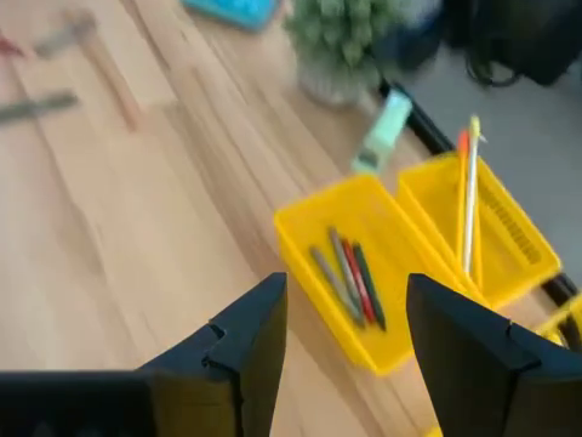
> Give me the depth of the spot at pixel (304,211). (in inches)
13.9 in
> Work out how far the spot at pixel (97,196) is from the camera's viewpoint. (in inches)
14.5 in
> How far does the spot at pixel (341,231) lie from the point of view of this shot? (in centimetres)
39.5 cm
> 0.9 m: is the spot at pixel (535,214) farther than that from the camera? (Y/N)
Y
